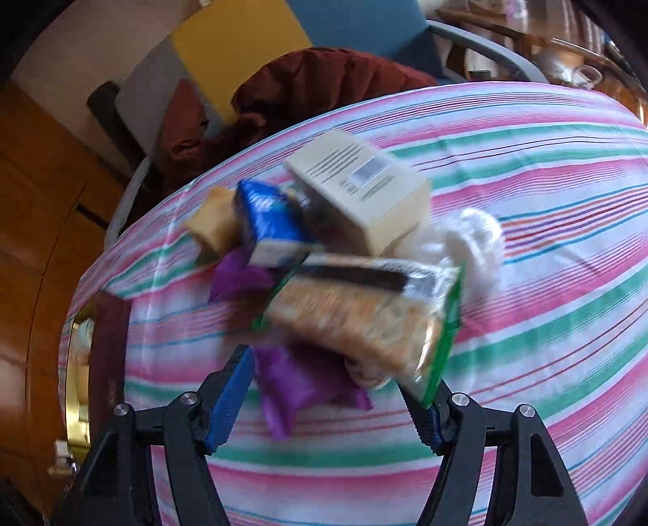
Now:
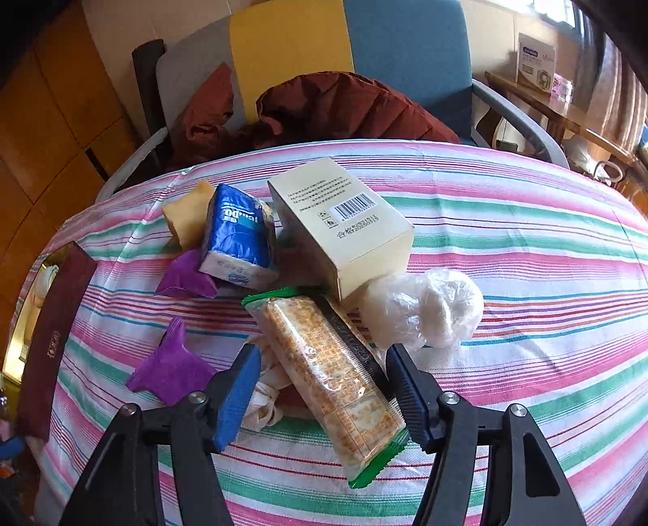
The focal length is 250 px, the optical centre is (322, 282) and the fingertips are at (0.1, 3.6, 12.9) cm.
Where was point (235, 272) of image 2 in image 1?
[285, 255]
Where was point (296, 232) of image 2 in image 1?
[321, 207]
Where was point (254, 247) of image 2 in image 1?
[294, 228]
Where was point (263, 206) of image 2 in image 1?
[287, 190]
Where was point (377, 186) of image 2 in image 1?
[382, 143]
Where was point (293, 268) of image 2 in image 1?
[331, 240]
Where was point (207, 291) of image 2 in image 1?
[263, 281]
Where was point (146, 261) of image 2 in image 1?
[183, 281]
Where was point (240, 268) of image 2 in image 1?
[289, 249]
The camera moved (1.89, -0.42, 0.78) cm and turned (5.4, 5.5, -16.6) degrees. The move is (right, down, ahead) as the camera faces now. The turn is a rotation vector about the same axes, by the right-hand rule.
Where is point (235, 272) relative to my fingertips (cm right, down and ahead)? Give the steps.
Same point in image 1: (285, 255)
Lens distortion: too large to triangulate
Estimated depth: about 14.8 cm
Right of the camera: about -5.4 cm
Down from the camera: about -0.6 cm
From the fingertips = (right, down, depth) - fingertips = (-5.4, -0.6, 14.8) - (0.1, 3.6, 12.9) = (-5.5, -4.2, 1.9) cm
Between the fingers? no
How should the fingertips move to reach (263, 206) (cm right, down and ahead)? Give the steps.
Same point in image 1: (287, 190)
Lens distortion: too large to triangulate
Estimated depth: about 18.5 cm
Right of the camera: about -4.6 cm
Down from the camera: about -5.9 cm
From the fingertips = (right, down, depth) - fingertips = (-4.6, -5.9, 18.5) - (0.1, 3.6, 12.9) = (-4.7, -9.5, 5.6) cm
Between the fingers? no
